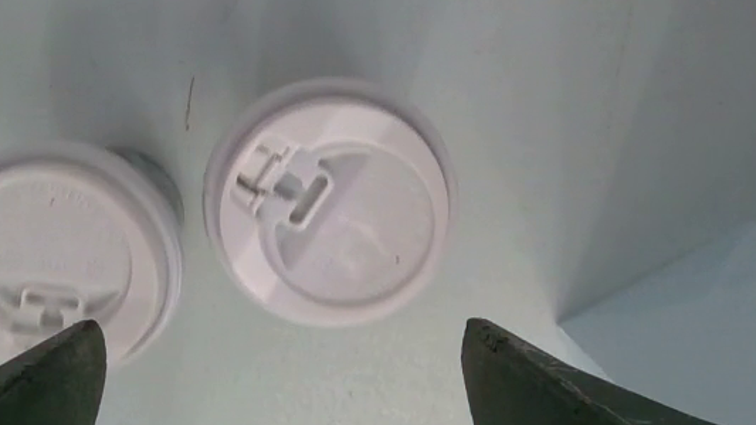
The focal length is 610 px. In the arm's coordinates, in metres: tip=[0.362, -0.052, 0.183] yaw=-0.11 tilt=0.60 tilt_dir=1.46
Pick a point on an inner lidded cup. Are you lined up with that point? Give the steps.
Inner lidded cup: pixel (329, 203)
Going straight down, the gripper lands at: (284, 260)
Offset right in the picture ≈ 0.016 m
Offset up in the picture ≈ 0.020 m
Picture right, in the arm's axes = (cos(yaw), sin(yaw)) = (cos(-0.11), sin(-0.11)) = (0.994, -0.110)
Picture up, in the arm's axes = (-sin(yaw), cos(yaw)) = (0.110, 0.994)
Move = offset right * picture right + offset up * picture up = 0.016 * (0.994, -0.110) + 0.020 * (0.110, 0.994) = (0.018, 0.018) m
Goal = tip + move = (0.362, -0.052) + (0.018, 0.018) = (0.380, -0.034) m
Distance to move = sqrt(0.018^2 + 0.018^2) = 0.025 m
Lined up (within 0.02 m)? 0.025 >= 0.02, so no
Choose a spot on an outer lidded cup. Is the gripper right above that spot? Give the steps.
Outer lidded cup: pixel (61, 261)
Going straight down, the gripper lands at: (284, 260)
Offset right in the picture ≈ -0.077 m
Offset up in the picture ≈ -0.001 m
Picture right, in the arm's axes = (cos(yaw), sin(yaw)) = (cos(-0.11), sin(-0.11)) = (0.994, -0.110)
Picture up, in the arm's axes = (-sin(yaw), cos(yaw)) = (0.110, 0.994)
Move = offset right * picture right + offset up * picture up = -0.077 * (0.994, -0.110) + (-0.001) * (0.110, 0.994) = (-0.077, 0.007) m
Goal = tip + move = (0.362, -0.052) + (-0.077, 0.007) = (0.285, -0.045) m
Distance to move = sqrt((-0.077)^2 + 0.007^2) = 0.077 m
Lined up (within 0.02 m)? 0.077 >= 0.02, so no
